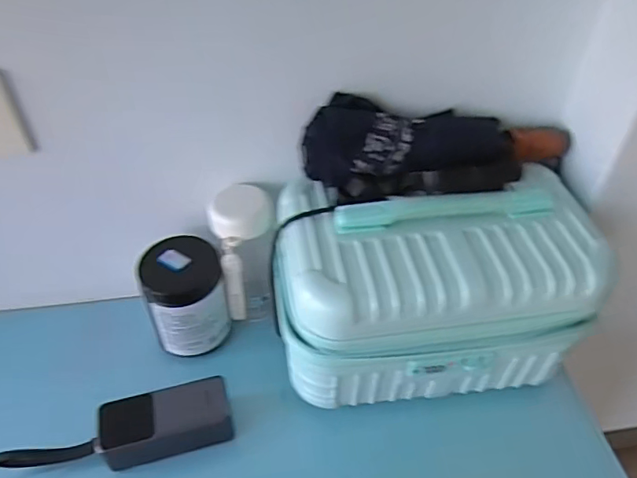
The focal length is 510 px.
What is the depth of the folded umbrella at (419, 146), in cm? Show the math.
Opposite edges: (307, 124), (559, 167)
True span ≈ 26.7 cm
Span in pixels = √((559 − 307)² + (167 − 124)²) = 256 px
Distance from the camera = focal length × true span ÷ span in pixels = 510 × 26.7 ÷ 256 = 53.2 cm
